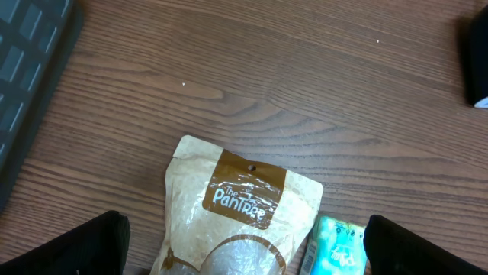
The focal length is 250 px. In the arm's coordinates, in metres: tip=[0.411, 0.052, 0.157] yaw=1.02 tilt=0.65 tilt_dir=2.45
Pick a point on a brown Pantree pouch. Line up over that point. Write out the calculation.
Brown Pantree pouch: at (242, 203)
Going straight down, the gripper lands at: (228, 201)
Offset right in the picture ≈ 0.013 m
Offset up in the picture ≈ -0.002 m
Picture right, in the arm's axes = (cos(yaw), sin(yaw)) = (cos(1.02), sin(1.02)) = (0.523, 0.852)
Picture up, in the arm's axes = (-sin(yaw), cos(yaw)) = (-0.852, 0.523)
Move = offset right * picture right + offset up * picture up = 0.013 * (0.523, 0.852) + (-0.002) * (-0.852, 0.523) = (0.009, 0.010) m
New position = tip + move = (0.411, 0.052) + (0.009, 0.010) = (0.420, 0.062) m
Distance to move = sqrt(0.009^2 + 0.010^2) = 0.013 m
Lined up before the move (within 0.02 m)? 0.013 < 0.02, so yes
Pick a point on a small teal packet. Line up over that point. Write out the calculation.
Small teal packet: at (336, 257)
Going straight down, the gripper lands at: (228, 201)
Offset right in the picture ≈ 0.101 m
Offset up in the picture ≈ -0.050 m
Picture right, in the arm's axes = (cos(yaw), sin(yaw)) = (cos(1.02), sin(1.02)) = (0.523, 0.852)
Picture up, in the arm's axes = (-sin(yaw), cos(yaw)) = (-0.852, 0.523)
Move = offset right * picture right + offset up * picture up = 0.101 * (0.523, 0.852) + (-0.050) * (-0.852, 0.523) = (0.095, 0.060) m
New position = tip + move = (0.411, 0.052) + (0.095, 0.060) = (0.506, 0.112) m
Distance to move = sqrt(0.095^2 + 0.060^2) = 0.112 m
Lined up before the move (within 0.02 m)? 0.112 >= 0.02, so no
